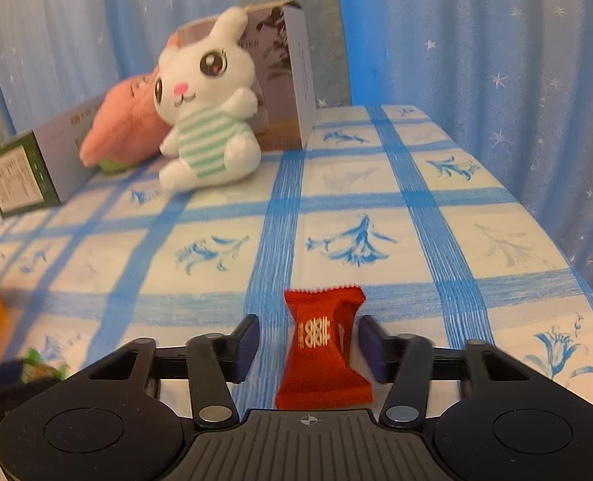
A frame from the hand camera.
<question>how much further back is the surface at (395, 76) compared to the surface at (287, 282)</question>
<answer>29 cm</answer>
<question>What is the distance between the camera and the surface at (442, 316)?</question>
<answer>17 cm</answer>
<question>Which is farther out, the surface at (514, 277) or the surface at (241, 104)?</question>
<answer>the surface at (241, 104)</answer>
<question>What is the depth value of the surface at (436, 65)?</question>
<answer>45 cm</answer>
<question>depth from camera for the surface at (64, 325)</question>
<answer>20 cm</answer>
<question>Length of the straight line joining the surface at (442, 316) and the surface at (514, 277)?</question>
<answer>7 cm</answer>
